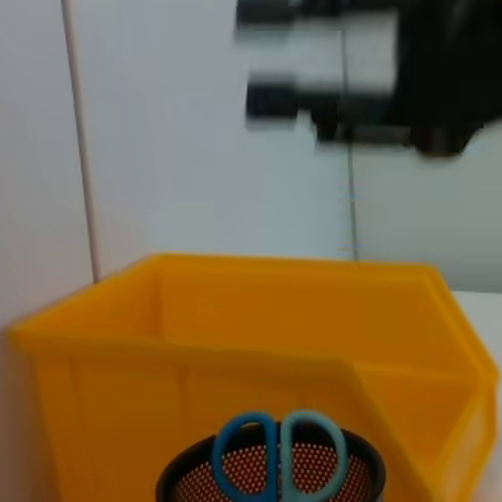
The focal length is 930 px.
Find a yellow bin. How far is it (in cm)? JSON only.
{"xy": [188, 313], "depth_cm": 58.3}
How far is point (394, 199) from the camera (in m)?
0.907
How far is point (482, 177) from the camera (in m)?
0.871
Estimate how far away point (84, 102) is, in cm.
52.7
